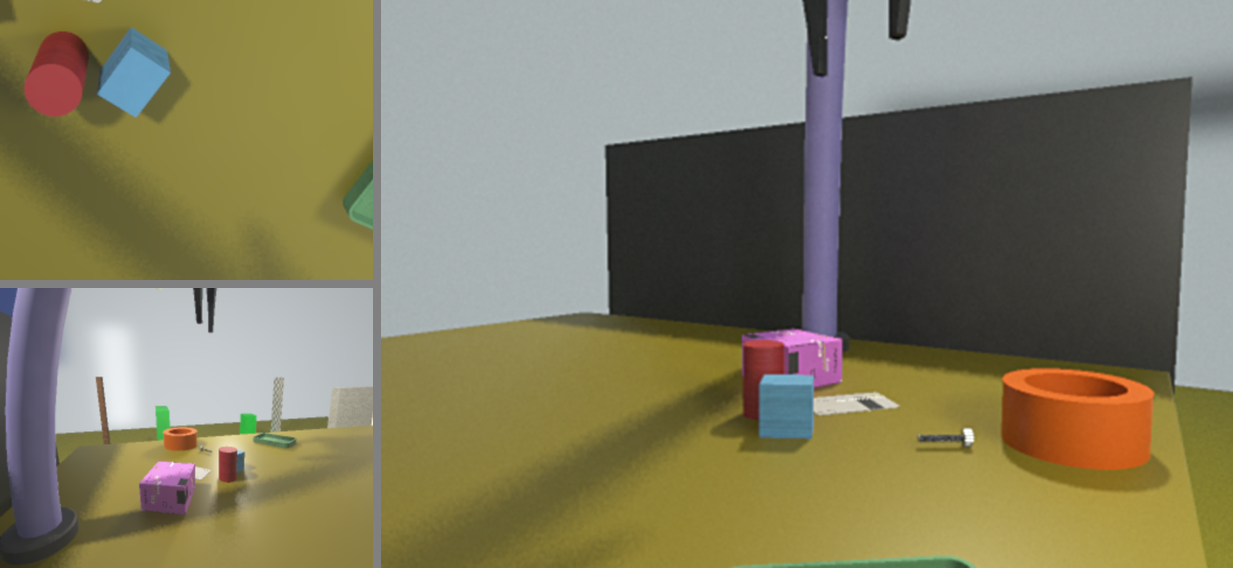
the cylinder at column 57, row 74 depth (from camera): 14.4 inches
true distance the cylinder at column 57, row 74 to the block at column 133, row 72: 2.2 inches
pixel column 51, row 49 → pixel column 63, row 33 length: 1.4 inches
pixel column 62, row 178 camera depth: 19.1 inches
